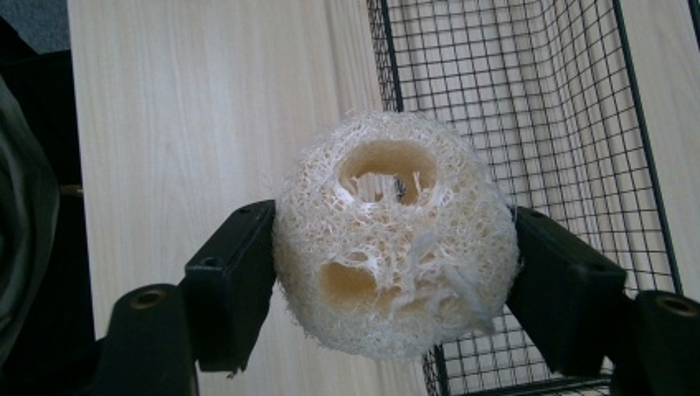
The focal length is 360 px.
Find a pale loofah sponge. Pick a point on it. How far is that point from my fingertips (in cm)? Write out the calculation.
Where the fingertips would meet: pixel (377, 218), depth ≈ 11.2 cm
Pale loofah sponge: pixel (397, 245), depth ≈ 7.8 cm
Forward = object depth − fingertip depth = 7.8 − 11.2 = -3.4 cm
Right of the fingertips ≈ 0.2 cm
Down from the fingertips ≈ 0.4 cm
Total distance = √(forward² + right² + down²) = √((-3.4)² + 0.2² + 0.4²) = 3.4 cm
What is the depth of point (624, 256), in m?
0.280
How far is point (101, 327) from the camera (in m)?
0.270
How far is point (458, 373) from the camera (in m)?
0.271
